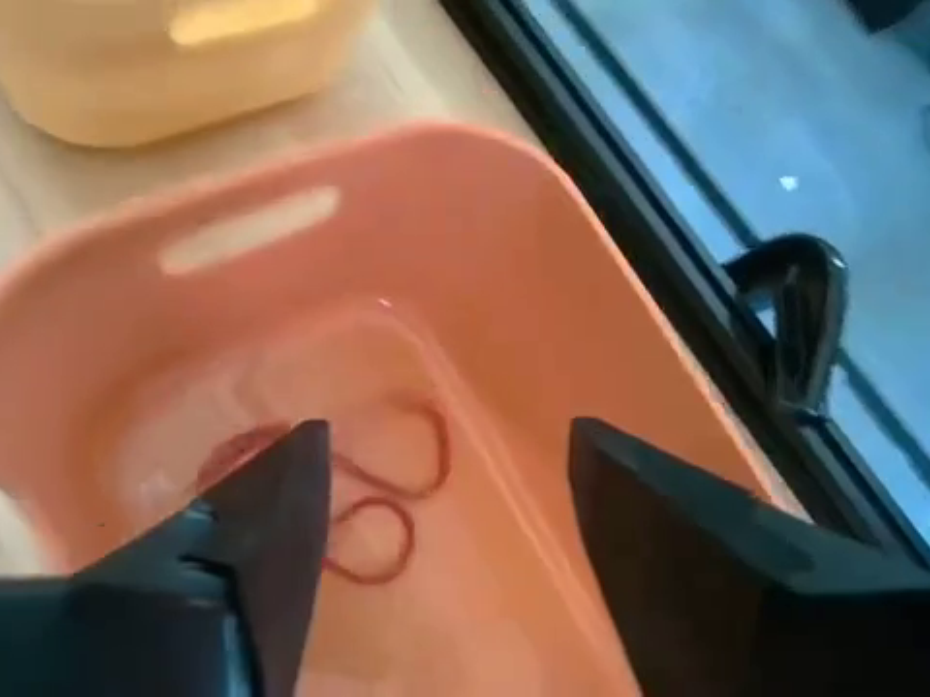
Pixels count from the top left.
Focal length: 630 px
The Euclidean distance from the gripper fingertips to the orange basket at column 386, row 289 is 10 centimeters.
